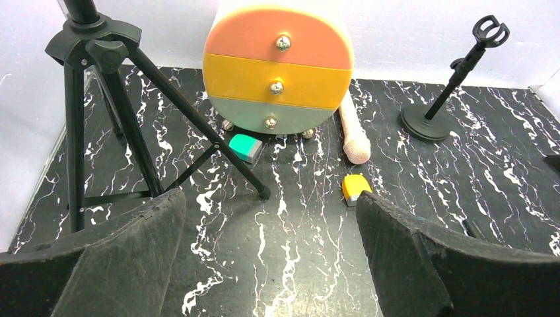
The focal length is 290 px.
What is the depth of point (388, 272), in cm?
10.7
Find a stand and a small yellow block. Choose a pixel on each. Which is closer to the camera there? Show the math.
Stand: pixel (96, 41), depth ≈ 20.6 cm
Small yellow block: pixel (354, 181), depth ≈ 49.4 cm
Comparison: 20.6 < 49.4
Answer: stand
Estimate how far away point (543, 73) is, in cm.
76.2
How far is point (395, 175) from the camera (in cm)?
54.2
